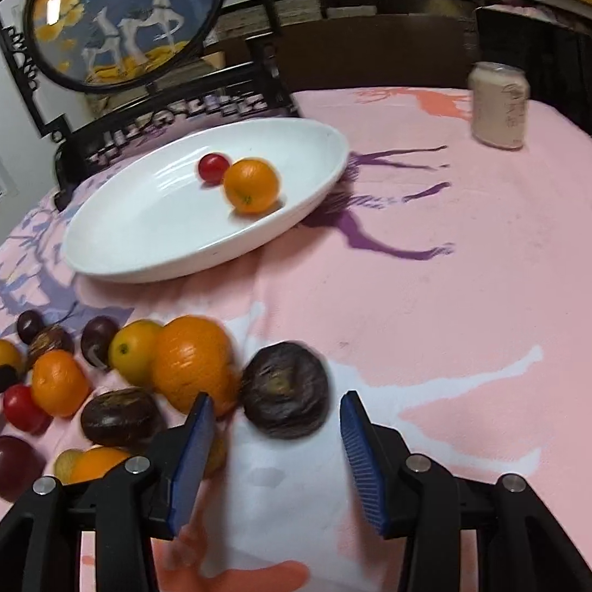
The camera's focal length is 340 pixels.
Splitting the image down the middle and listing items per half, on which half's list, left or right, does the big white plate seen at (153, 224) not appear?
right
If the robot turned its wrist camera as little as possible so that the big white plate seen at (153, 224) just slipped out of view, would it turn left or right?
right
